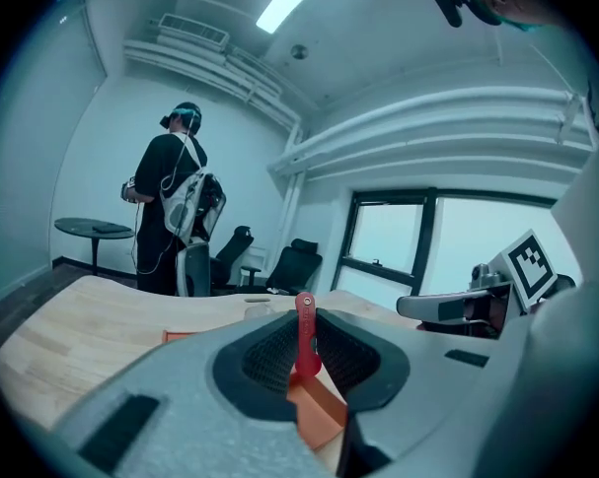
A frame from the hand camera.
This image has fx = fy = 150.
How far is the surface at column 278, row 209 away from the surface at column 229, row 226 (centimetres)? Round it. Write numbers in words.
Eighty-one centimetres
Guess how far the surface at column 348, row 244 is from the lens. (Unit: centimetres) Round it. Write numbers in words.
One hundred seventy-five centimetres
Give the depth of the surface at column 330, row 154 relative to the camera. (Unit: centimetres) Round it. Write numbers in words.
One hundred forty-four centimetres
Using depth, how far is the surface at column 348, row 244 from the surface at column 376, row 166 (centimetres)? Round it. Write numbers in words.
Ninety-four centimetres
Depth reading at the surface at column 278, row 209 (centimetres)? Round it. Write numbers in words.
Two hundred thirty-two centimetres
Please report the distance between the lens and the surface at column 229, row 226. (Unit: centimetres) Round it. Write numbers in words.
One hundred eighty-nine centimetres
Camera distance of the surface at column 206, row 256 (centimetres)? Round it. Write numbers in words.
Eighty-six centimetres
